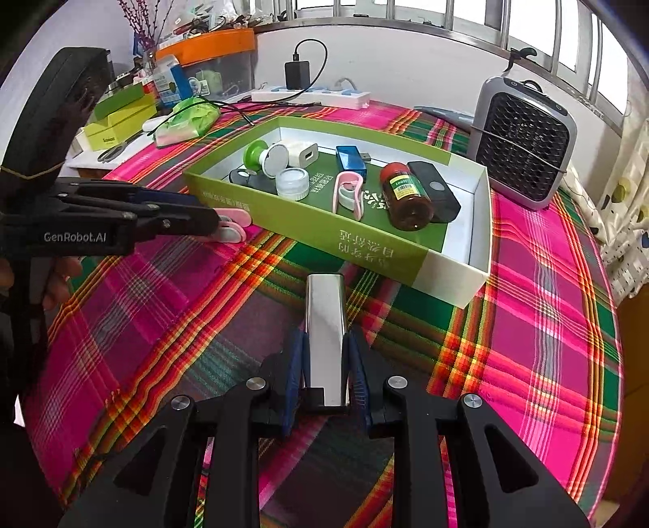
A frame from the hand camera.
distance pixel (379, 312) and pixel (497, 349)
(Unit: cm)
about 7.8 centimeters

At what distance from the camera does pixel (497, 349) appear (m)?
about 0.117 meters

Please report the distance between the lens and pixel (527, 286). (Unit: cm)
about 14.3 centimeters

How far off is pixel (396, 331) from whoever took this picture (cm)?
about 12.9 centimeters

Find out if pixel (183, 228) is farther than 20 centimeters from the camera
nope

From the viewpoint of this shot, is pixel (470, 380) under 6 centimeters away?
nope

